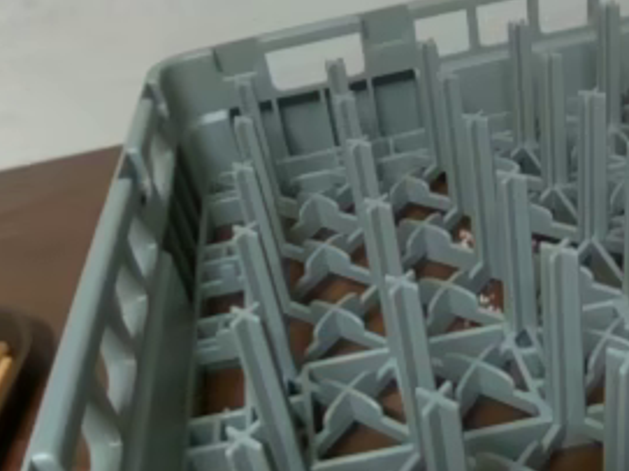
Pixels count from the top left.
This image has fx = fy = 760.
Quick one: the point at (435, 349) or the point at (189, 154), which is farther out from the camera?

the point at (189, 154)

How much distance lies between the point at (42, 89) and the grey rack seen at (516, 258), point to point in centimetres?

42.6 cm

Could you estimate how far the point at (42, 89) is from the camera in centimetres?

58.6 cm

